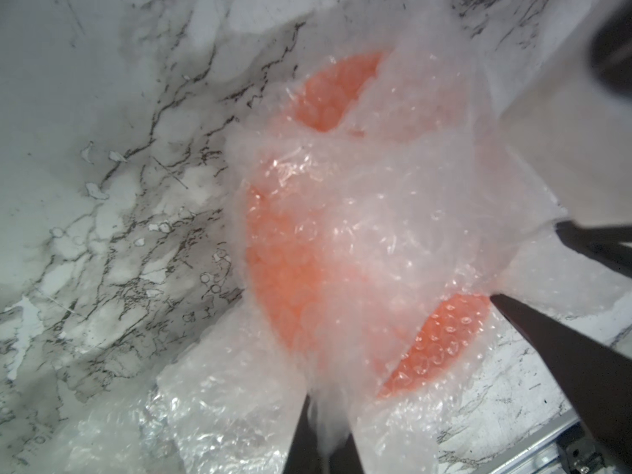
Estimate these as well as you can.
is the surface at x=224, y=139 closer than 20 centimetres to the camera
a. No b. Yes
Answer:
b
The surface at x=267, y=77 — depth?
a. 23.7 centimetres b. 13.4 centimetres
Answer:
b
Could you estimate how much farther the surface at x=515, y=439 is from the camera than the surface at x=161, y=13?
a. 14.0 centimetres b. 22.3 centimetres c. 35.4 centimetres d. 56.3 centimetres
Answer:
a
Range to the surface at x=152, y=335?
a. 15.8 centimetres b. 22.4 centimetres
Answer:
a
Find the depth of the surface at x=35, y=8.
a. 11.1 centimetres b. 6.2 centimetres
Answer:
a
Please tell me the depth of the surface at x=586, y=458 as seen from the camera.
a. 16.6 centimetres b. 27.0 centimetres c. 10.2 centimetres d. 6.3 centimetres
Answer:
b
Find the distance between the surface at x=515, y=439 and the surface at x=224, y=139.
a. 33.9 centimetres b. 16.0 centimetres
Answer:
a
